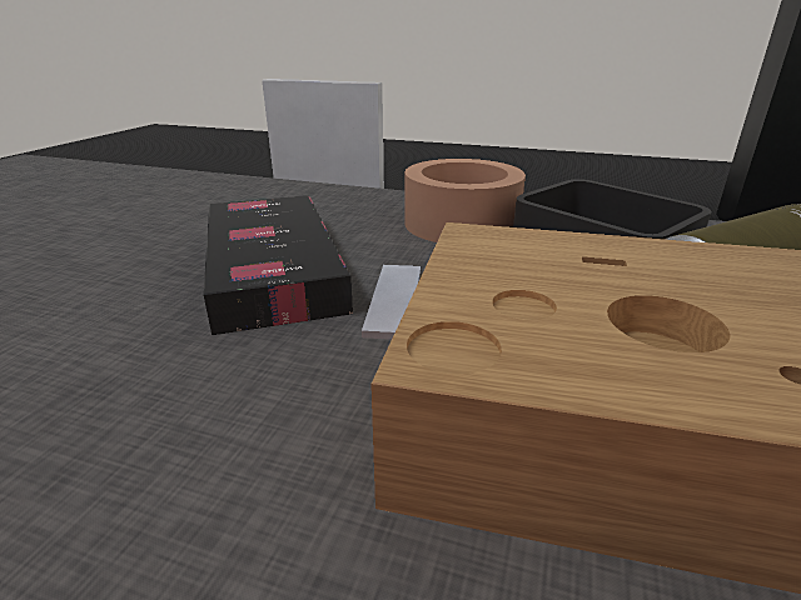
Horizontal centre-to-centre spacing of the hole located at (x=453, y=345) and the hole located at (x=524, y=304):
45mm
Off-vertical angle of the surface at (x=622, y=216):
0°
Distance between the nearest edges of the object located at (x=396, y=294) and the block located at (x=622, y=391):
13mm
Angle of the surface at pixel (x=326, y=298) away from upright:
0°
